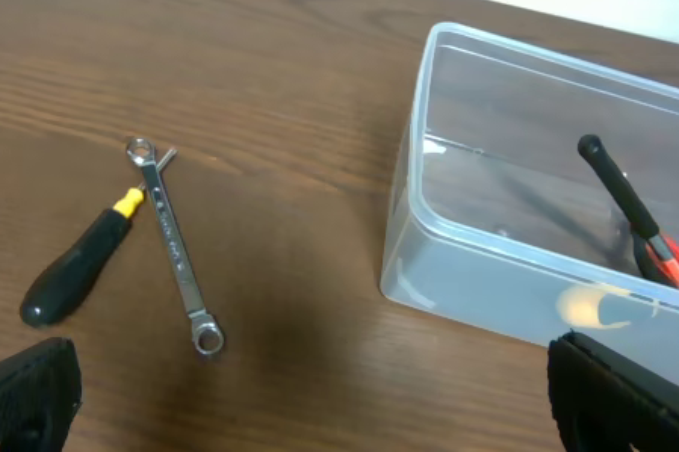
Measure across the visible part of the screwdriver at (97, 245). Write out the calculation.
True size: about 10.4 cm
Opposite edges: (29, 325), (145, 190)
Size in pixels = sqrt((145 - 29)^2 + (325 - 190)^2) = 178 px
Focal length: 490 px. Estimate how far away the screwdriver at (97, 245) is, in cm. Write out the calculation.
Depth = focal length * true size / size in pixels = 490 * 10.4 / 178 = 28.6 cm
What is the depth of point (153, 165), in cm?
34.5
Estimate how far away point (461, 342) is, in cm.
30.0
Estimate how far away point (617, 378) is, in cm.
7.2
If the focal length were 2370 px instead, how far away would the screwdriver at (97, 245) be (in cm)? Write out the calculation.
Depth = focal length * true size / size in pixels = 2370 * 10.4 / 178 = 138.5 cm
